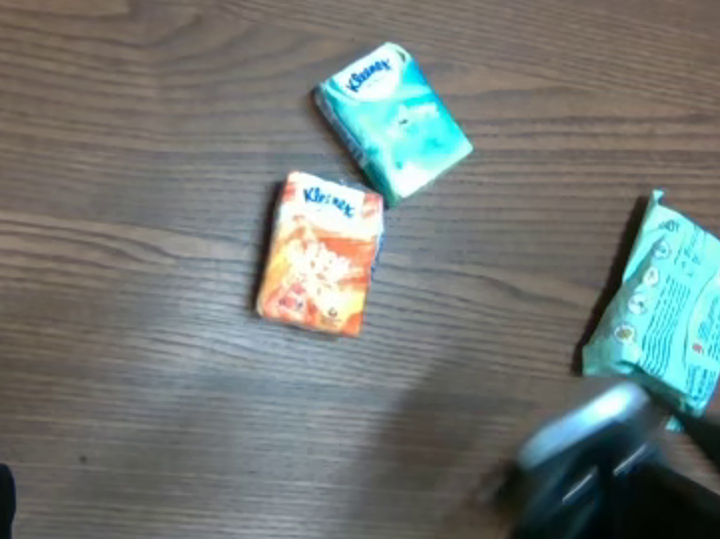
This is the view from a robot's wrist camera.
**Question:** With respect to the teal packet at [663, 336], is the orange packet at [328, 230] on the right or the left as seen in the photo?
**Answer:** Left

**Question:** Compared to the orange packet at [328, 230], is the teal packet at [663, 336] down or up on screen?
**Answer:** Down

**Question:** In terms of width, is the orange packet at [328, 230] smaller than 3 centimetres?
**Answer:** No

